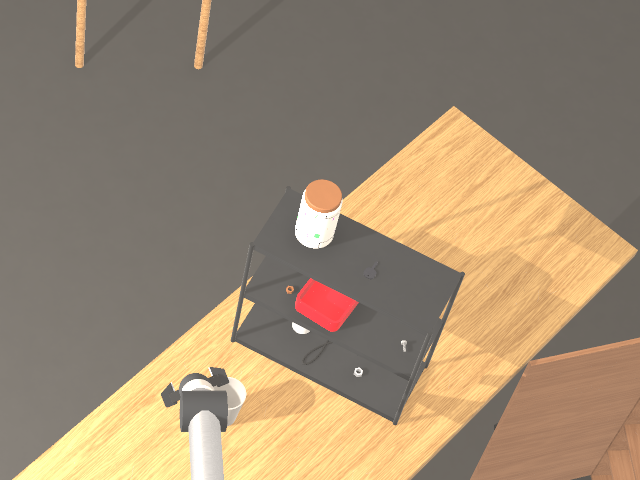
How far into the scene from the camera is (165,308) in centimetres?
494.4

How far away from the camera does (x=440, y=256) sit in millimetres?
4283

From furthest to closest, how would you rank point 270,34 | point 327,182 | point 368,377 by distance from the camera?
point 270,34 > point 368,377 > point 327,182

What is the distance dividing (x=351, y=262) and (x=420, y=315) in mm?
194

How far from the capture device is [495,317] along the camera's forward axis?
4.21m

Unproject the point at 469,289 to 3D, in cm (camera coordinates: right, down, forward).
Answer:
(37.5, 12.4, 424.1)

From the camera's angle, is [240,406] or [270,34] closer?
[240,406]

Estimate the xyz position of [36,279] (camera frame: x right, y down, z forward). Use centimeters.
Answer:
(-82.7, 11.5, 493.5)

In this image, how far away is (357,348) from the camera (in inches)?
151.27

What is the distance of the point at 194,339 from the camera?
4.05 m

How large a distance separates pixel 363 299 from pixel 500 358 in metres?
0.60

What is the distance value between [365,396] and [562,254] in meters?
0.70

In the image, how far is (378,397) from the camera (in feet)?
13.17

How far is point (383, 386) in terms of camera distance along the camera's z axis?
403.2cm

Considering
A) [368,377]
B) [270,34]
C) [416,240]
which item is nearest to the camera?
[368,377]

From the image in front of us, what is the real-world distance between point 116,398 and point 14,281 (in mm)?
1100

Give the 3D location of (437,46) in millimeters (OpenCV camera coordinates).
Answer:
(392, -646, 5648)

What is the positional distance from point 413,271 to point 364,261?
111 millimetres

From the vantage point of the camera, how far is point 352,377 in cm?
403.4

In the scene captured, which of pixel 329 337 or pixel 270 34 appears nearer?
pixel 329 337

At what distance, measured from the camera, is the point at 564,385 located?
422.6cm

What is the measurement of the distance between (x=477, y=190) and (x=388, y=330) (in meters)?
0.68

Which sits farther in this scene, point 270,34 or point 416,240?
point 270,34
